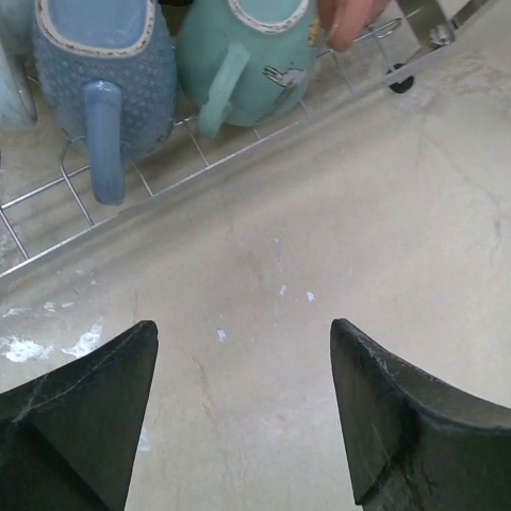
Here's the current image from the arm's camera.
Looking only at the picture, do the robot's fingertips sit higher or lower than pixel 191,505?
Higher

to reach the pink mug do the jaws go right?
Yep

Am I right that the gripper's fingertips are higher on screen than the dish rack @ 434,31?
Nope

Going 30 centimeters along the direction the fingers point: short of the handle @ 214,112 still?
Nope

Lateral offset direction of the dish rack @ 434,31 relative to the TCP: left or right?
Right

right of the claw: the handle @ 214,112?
Nope

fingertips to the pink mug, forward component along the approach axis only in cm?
17 centimeters

